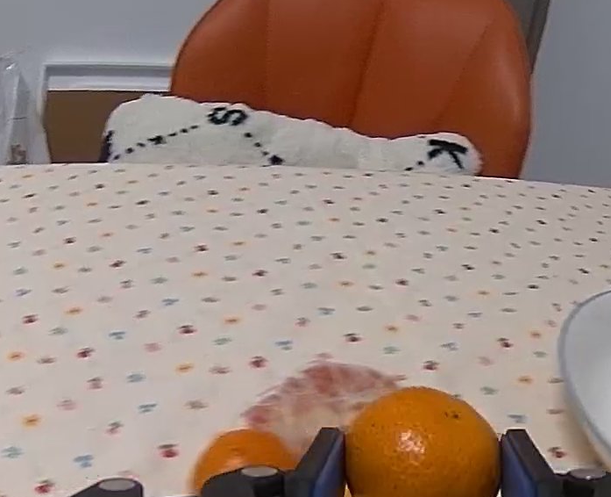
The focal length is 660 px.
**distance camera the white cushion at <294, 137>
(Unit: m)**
Roughly 0.788 m.

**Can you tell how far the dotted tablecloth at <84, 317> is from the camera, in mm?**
Roughly 338 mm.

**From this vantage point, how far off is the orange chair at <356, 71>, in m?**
Roughly 0.870 m.

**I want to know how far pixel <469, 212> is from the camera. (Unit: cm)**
Roughly 51.0 cm.

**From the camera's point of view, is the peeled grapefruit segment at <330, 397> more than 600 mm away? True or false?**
False.

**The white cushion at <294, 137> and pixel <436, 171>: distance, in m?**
Roughly 0.175 m.

